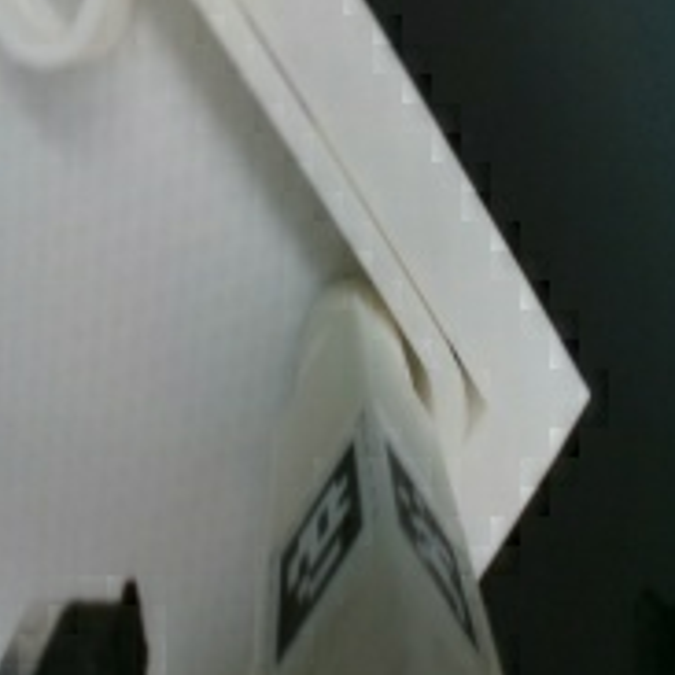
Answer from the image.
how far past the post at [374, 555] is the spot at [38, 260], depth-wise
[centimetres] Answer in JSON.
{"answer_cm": 8.7}
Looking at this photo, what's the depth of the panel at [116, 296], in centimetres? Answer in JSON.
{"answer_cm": 17.8}
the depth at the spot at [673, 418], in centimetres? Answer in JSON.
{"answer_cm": 19.0}
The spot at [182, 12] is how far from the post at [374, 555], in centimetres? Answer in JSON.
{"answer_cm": 11.5}
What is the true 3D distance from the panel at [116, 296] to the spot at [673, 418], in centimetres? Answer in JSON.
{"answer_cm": 17.9}
